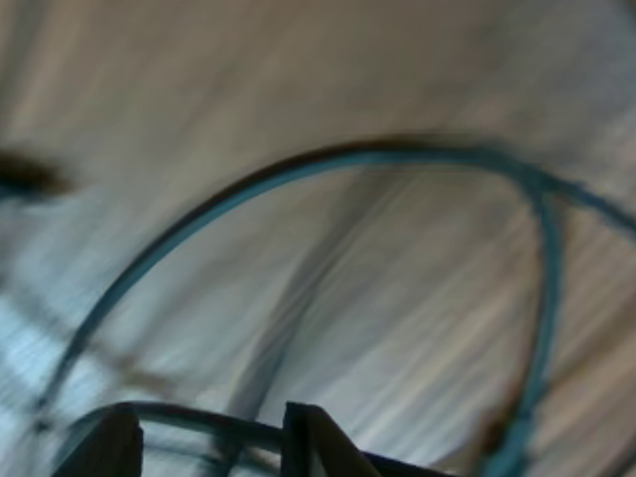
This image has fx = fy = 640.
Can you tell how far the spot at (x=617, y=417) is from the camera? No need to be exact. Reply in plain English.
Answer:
It's roughly 18 cm from the lens.
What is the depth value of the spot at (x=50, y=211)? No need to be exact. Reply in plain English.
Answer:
Estimated at 16 cm.
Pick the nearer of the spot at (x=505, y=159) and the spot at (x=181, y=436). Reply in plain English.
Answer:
Pretty sure it's the spot at (x=505, y=159).
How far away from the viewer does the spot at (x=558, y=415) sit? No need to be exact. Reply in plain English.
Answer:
Estimated at 18 cm.
